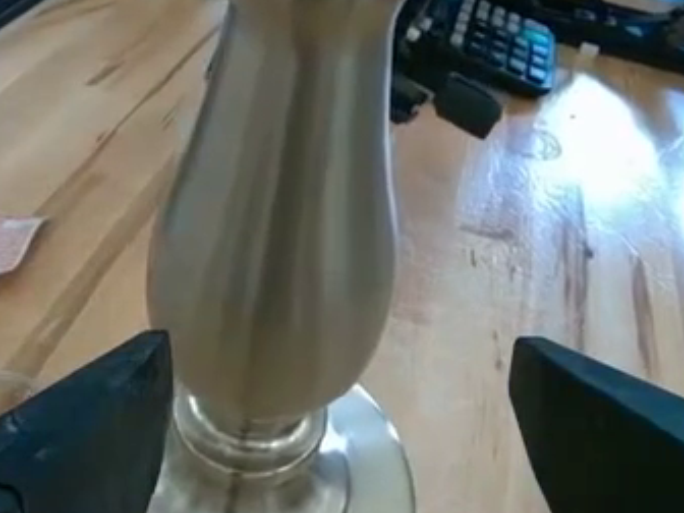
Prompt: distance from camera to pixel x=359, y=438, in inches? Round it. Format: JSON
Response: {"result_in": 10}

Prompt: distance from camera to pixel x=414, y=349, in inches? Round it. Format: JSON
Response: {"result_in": 13}

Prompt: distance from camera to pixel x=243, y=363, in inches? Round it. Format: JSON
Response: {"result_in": 5}

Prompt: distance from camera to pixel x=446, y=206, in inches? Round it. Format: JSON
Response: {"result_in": 17}

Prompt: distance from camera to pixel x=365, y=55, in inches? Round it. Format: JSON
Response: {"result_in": 4}

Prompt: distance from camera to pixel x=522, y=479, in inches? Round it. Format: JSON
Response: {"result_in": 12}

